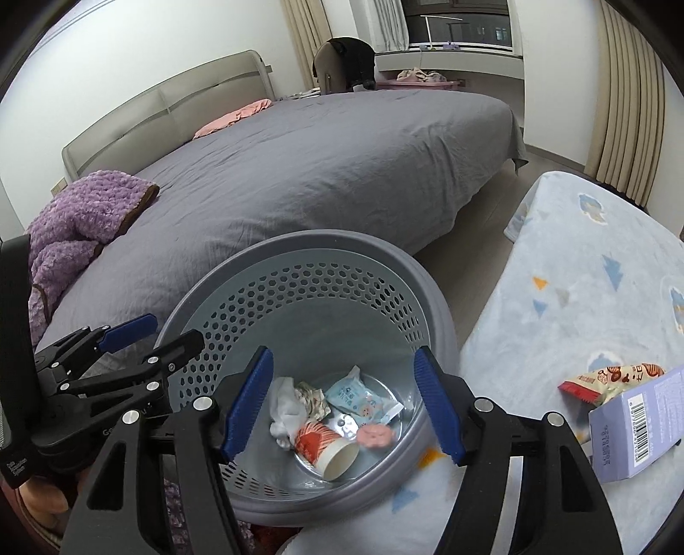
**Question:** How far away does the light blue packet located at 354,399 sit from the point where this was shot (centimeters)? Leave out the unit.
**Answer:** 36.8

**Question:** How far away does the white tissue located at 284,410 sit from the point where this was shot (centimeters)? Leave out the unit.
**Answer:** 34.7

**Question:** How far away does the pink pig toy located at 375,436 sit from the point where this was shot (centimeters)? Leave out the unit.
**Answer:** 32.9

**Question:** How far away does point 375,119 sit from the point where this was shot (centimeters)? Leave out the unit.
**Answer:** 55.2

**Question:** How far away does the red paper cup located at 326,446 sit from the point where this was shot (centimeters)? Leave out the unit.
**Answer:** 29.4

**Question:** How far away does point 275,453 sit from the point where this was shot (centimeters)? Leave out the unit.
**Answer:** 33.3

